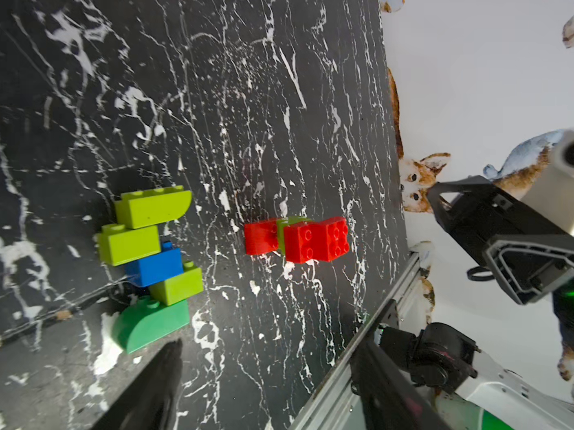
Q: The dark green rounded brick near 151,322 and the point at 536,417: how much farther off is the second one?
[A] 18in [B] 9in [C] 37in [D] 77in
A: B
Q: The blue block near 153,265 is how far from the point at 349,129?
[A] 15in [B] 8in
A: A
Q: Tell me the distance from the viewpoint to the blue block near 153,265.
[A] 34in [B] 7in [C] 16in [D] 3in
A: B
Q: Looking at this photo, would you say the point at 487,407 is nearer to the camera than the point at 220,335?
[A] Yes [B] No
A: B
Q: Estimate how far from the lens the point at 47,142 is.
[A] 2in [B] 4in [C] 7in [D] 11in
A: C
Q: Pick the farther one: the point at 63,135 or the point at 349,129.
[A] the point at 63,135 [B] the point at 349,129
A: B
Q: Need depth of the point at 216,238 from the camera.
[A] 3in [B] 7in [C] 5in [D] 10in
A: D
